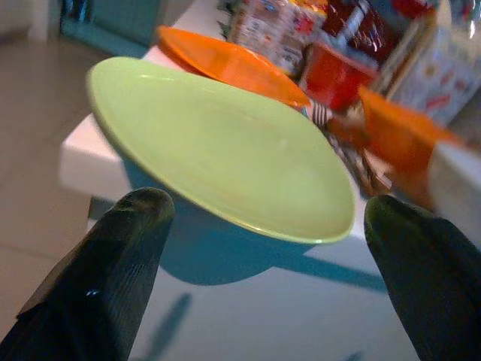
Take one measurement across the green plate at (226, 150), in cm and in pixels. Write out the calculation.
True span ≈ 20.9 cm
Edges: (89, 96), (353, 201)
Span in pixels = √((353 - 89)² + (201 - 96)²) = 284 px
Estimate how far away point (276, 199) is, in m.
0.222
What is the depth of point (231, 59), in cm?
49.3
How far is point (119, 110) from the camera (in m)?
0.202
